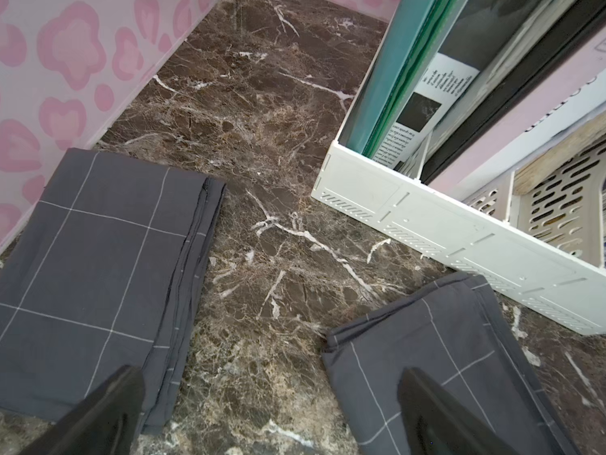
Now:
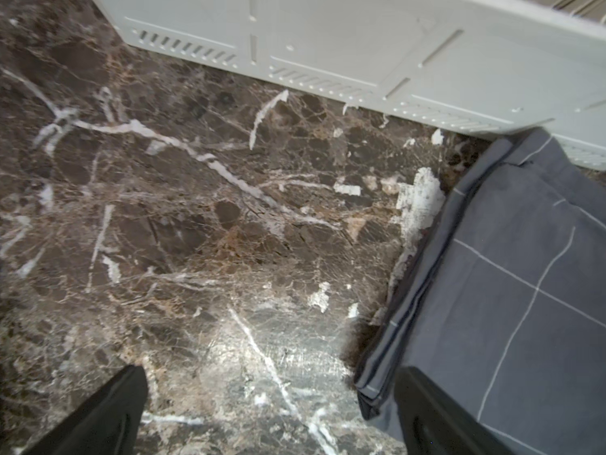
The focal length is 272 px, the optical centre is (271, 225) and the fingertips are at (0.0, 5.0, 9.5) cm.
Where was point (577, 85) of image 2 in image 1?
[550, 270]
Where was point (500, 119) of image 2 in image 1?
[513, 282]
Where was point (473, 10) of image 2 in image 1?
[499, 228]
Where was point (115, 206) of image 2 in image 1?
[286, 272]
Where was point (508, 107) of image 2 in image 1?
[518, 276]
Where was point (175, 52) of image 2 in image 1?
[336, 206]
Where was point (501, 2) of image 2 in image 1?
[511, 229]
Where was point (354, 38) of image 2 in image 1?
[441, 224]
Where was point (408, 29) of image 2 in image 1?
[469, 227]
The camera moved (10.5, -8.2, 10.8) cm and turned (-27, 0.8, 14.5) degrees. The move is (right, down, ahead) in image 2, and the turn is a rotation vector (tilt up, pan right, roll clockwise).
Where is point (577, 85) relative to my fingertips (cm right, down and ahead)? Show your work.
Same point in image 1: (550, 270)
Lens distortion: small, but non-square pixels can throw off triangulation
Depth by eye ≈ 12.1 cm
Right of the camera ≈ 13.6 cm
Down from the camera ≈ -5.9 cm
Offset = (right, down, depth) - fingertips = (13.6, -5.9, 12.1) - (0.0, 5.0, 9.5) = (13.6, -10.9, 2.6) cm
Would closing now pinch that exact spot? no
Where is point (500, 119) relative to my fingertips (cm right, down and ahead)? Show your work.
Same point in image 1: (513, 282)
Lens distortion: small, but non-square pixels can throw off triangulation
Depth by eye ≈ 15.9 cm
Right of the camera ≈ 13.4 cm
Down from the camera ≈ -5.8 cm
Offset = (right, down, depth) - fingertips = (13.4, -5.8, 15.9) - (0.0, 5.0, 9.5) = (13.4, -10.8, 6.4) cm
Would closing now pinch that exact spot? no
